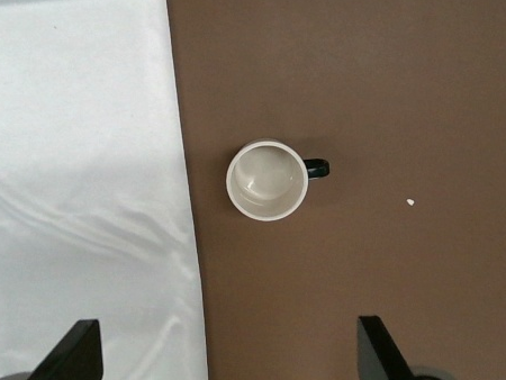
### Along the tool's pointing axis, how far past the tip is the cup?
around 0.425 m

### Along the tool's pointing axis, how far past the tip is the dark handle?
around 0.378 m

### Which side would I find the cup on relative to my fingers, left or right?
right

### Is the arm lined up on the dark handle, give or take 0.039 m? True or false?
false

